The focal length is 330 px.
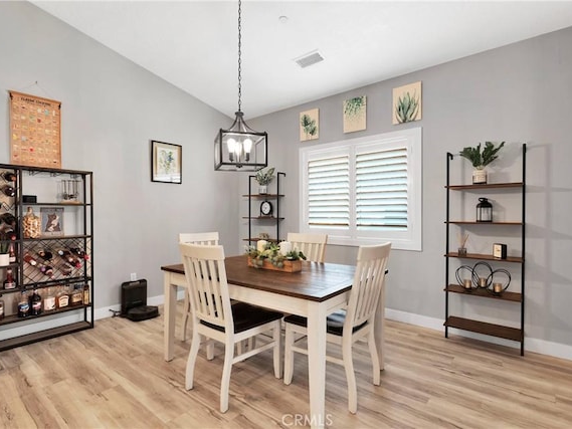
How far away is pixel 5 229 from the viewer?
10.0 feet

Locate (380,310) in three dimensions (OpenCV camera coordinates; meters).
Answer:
(0.73, 0.75, 2.57)

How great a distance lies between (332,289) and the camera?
205 cm

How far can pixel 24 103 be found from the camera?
3.23 meters

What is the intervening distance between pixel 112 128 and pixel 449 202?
393cm

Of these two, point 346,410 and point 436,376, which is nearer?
point 346,410

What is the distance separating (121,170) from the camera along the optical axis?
401 centimetres

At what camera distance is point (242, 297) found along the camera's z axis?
2277 mm

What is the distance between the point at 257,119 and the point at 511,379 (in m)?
4.46

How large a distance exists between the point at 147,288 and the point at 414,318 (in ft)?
10.8

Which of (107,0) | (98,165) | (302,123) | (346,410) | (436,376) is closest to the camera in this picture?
(346,410)

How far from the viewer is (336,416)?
2067mm

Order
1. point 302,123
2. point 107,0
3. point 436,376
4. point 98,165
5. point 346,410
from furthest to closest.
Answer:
point 302,123 → point 98,165 → point 107,0 → point 436,376 → point 346,410

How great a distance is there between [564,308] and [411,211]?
153cm

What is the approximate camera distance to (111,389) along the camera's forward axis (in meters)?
2.34

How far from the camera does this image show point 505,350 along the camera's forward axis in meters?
3.04

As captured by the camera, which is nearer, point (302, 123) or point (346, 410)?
point (346, 410)

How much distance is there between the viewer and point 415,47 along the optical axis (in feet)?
10.5

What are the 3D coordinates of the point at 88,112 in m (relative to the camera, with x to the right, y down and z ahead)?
(-2.27, -1.18, 3.71)

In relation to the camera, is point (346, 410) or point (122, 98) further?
point (122, 98)

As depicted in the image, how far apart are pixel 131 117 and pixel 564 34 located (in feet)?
14.8

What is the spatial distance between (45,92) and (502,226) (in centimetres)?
478

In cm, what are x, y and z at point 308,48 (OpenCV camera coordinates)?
(22, -170, 337)
